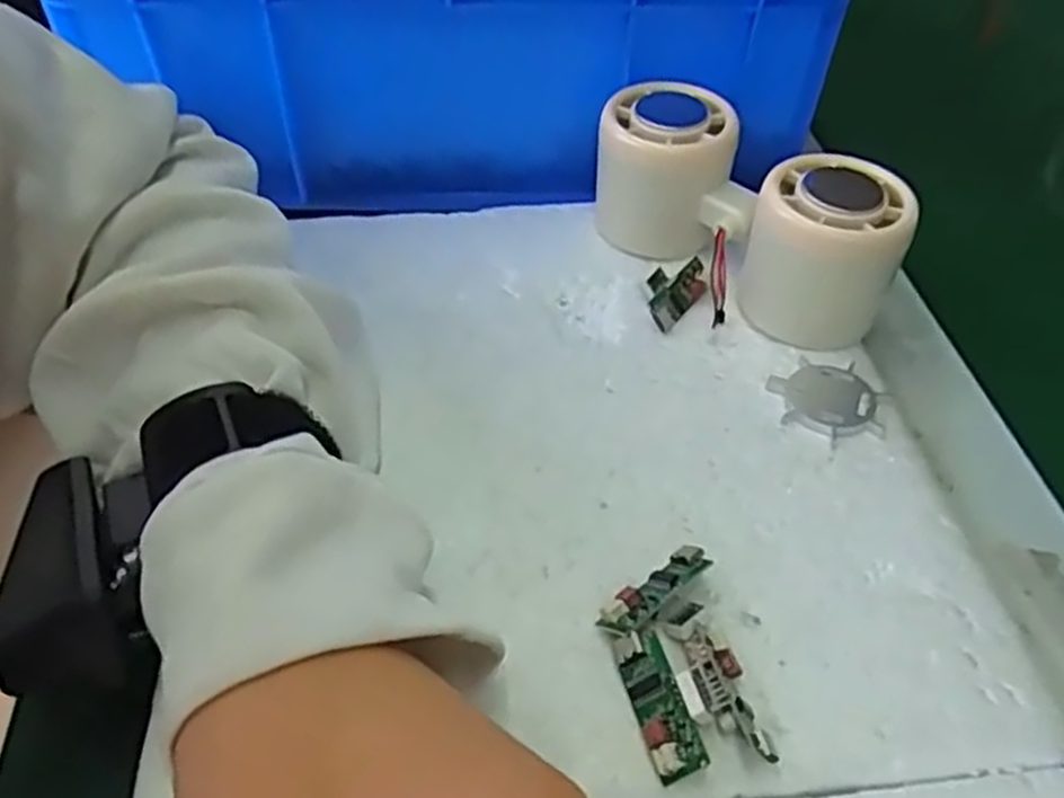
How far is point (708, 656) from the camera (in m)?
0.245
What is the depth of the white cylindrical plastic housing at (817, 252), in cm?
34.2
